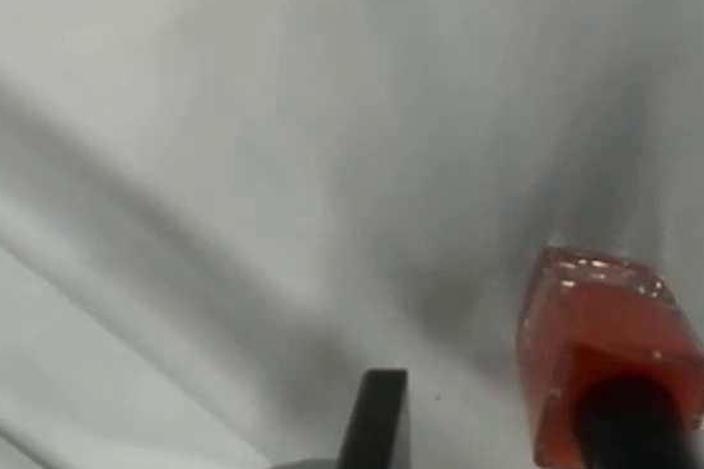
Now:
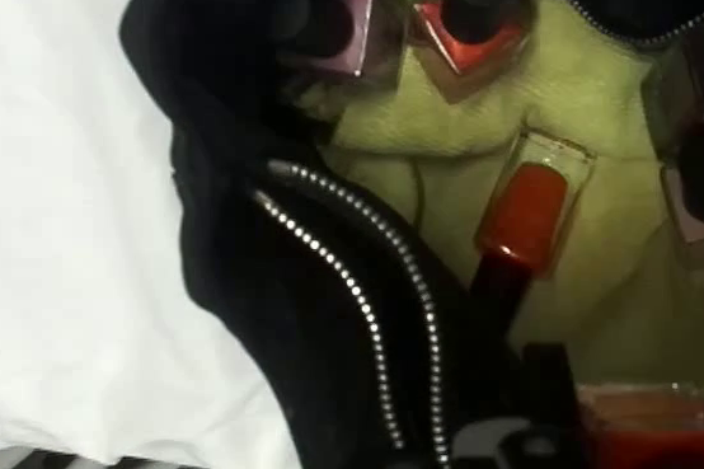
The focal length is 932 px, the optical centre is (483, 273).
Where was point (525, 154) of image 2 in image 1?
out of view
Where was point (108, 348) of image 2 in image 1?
out of view
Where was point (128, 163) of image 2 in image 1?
out of view
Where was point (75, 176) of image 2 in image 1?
out of view
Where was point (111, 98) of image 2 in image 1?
out of view
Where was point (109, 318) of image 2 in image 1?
out of view
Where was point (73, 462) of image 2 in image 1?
out of view
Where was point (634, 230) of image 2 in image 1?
out of view
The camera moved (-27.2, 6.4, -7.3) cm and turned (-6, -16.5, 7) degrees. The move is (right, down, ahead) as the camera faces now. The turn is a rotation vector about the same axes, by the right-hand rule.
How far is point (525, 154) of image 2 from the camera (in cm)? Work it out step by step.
Same point in image 1: out of view, so can't triangulate
Estimated depth ≈ 30.6 cm
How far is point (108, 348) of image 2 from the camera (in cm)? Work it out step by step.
Same point in image 1: out of view, so can't triangulate
Estimated depth ≈ 41.7 cm
